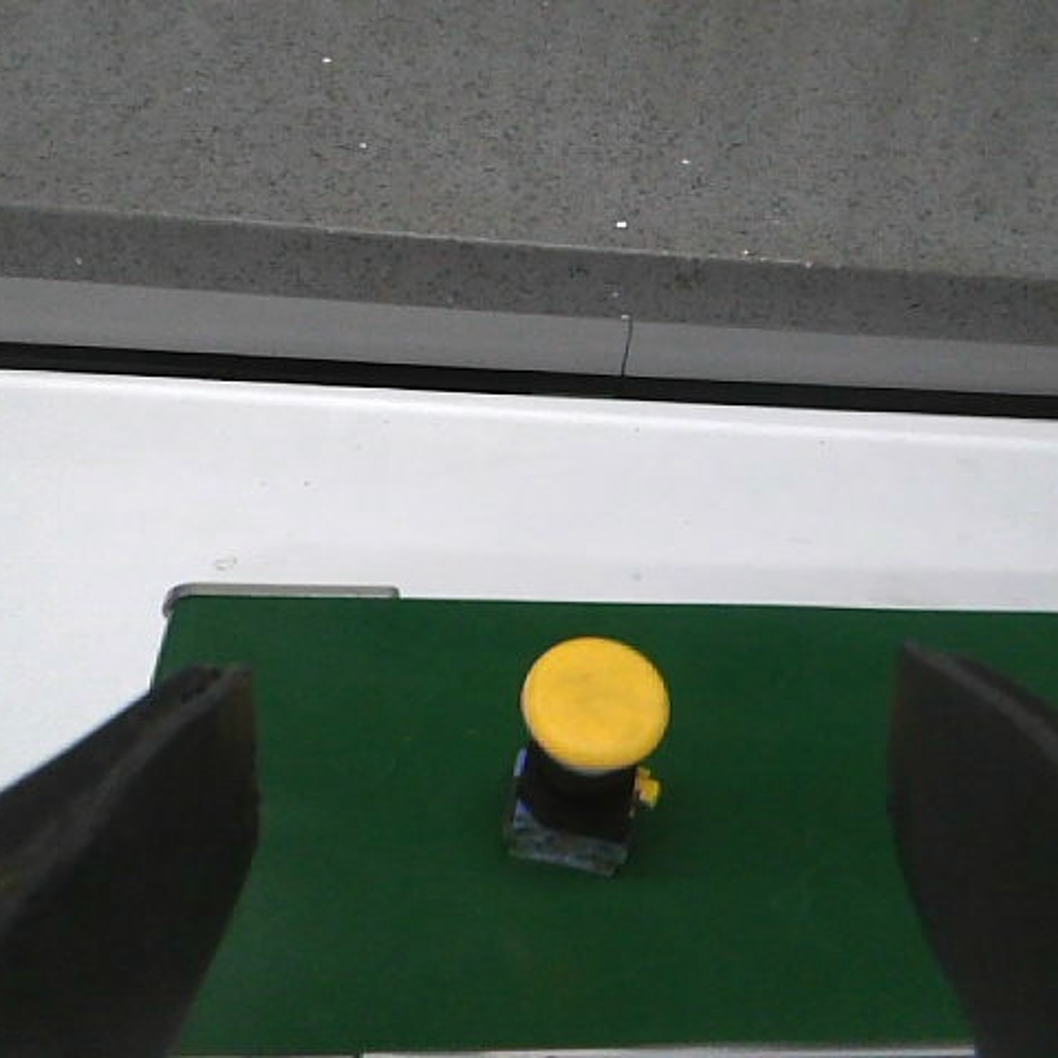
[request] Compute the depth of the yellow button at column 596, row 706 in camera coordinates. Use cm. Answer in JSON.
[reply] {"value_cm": 26.0}
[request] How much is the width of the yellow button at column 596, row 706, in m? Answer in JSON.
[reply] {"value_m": 0.035}
